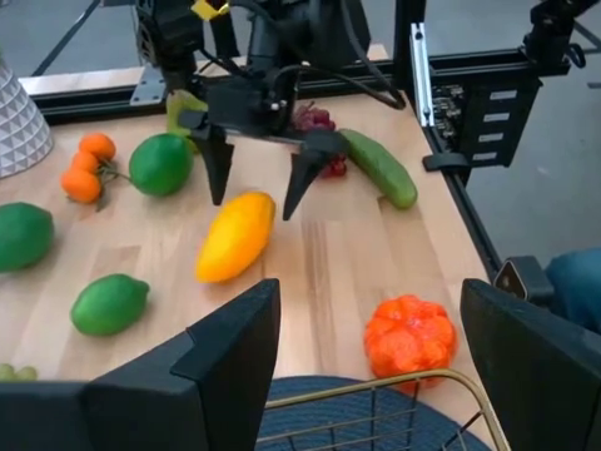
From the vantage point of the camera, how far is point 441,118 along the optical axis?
0.711 m

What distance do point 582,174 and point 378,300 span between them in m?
1.706

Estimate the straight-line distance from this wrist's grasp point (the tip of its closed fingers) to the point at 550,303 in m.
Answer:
0.294

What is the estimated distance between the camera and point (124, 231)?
19.64 inches

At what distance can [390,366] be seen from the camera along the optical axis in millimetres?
304

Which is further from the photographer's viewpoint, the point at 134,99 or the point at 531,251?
the point at 531,251

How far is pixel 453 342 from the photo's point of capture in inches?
11.97

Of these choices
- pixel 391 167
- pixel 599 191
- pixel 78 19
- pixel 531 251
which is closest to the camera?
pixel 391 167

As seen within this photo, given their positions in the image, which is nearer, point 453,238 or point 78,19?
point 453,238

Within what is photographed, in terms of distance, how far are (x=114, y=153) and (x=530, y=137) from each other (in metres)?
1.868

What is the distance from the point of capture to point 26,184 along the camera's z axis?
58.1cm

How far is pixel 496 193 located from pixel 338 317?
1.468 metres

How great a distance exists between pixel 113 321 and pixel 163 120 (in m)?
0.374

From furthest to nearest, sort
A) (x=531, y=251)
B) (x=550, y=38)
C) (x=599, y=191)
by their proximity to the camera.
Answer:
(x=599, y=191) > (x=531, y=251) > (x=550, y=38)

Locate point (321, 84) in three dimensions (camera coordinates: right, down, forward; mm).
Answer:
(35, -229, 660)

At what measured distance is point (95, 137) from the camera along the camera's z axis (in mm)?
568

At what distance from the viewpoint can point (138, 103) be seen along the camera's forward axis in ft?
2.176

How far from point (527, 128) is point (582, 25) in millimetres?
1380

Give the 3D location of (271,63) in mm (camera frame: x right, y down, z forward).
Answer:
(-27, -156, 394)

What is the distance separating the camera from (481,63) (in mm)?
680

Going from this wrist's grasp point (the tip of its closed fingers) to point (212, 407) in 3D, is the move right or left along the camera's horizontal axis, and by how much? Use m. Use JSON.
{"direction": "left", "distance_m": 0.032}

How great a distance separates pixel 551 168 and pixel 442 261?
5.284 ft

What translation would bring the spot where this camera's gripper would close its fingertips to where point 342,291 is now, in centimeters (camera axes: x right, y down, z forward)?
(2.4, 4.6, 29.8)

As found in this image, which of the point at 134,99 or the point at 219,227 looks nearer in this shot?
the point at 219,227

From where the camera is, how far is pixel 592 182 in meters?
1.601

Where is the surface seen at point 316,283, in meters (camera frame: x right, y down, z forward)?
(0.017, 0.060, 0.416)

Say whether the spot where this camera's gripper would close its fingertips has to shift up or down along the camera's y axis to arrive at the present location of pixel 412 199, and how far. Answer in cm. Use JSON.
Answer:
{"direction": "up", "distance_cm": 5.0}
